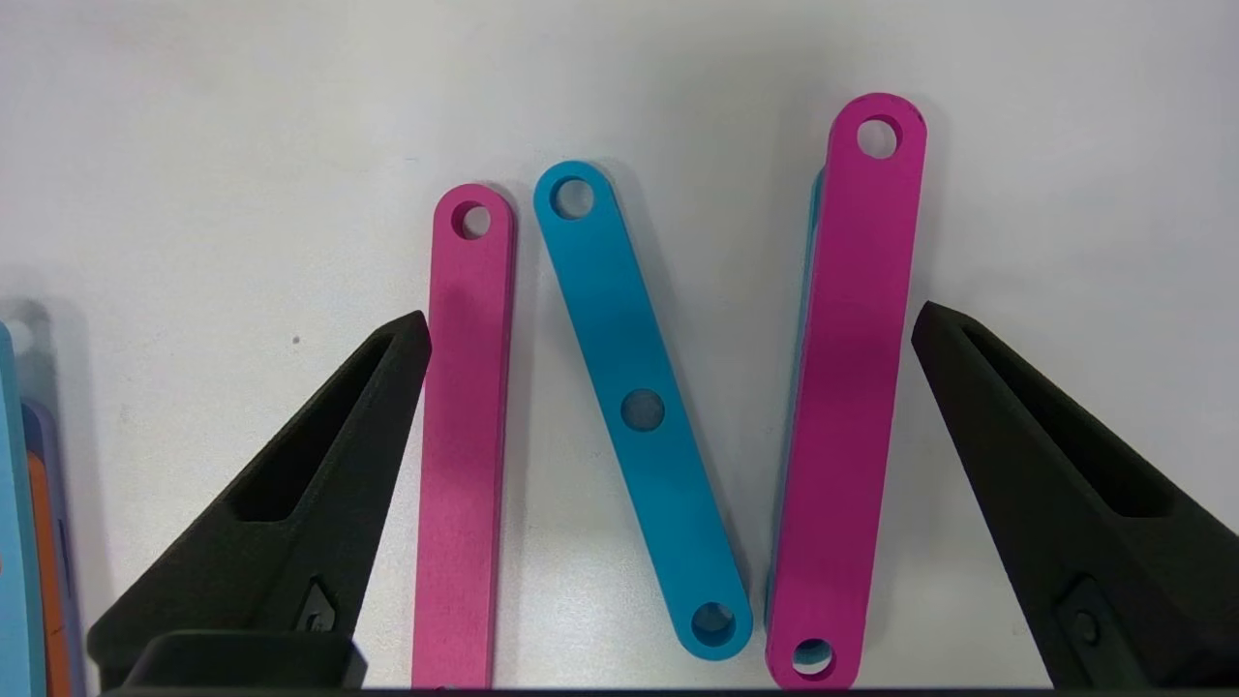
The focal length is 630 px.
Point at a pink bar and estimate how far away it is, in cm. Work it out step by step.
Position in the image: (470, 262)
Opposite edges: (424, 434), (504, 438)
Size in pixels = √((504 − 424)² + (438 − 434)²) = 80 px
Physical size ≈ 1.8 cm
Depth = focal length × physical size / size in pixels = 630 × 1.8 / 80 = 14.2 cm
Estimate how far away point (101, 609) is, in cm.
15.7
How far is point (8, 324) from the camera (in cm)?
15.9
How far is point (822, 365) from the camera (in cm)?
13.3
